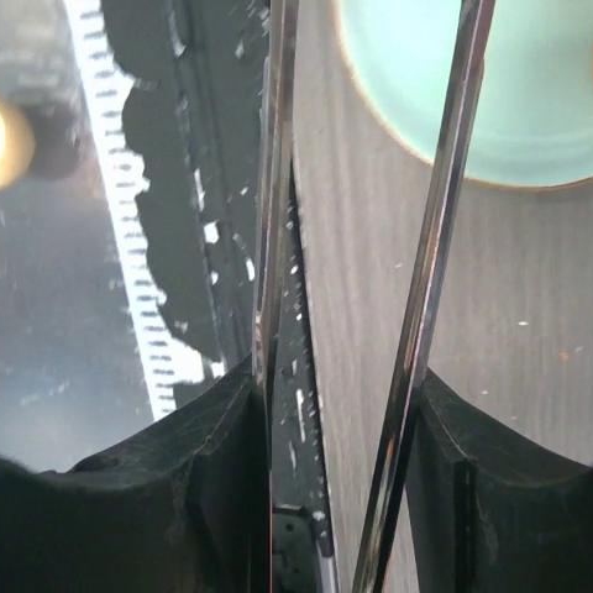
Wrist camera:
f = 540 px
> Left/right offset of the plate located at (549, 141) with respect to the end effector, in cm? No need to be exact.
Roughly 10 centimetres to the right.
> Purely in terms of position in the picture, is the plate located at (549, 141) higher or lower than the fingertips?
The plate located at (549, 141) is higher in the picture.
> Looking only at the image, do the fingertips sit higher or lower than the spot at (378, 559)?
The fingertips are higher in the image.
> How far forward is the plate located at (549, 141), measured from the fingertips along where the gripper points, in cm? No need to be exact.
14 centimetres.
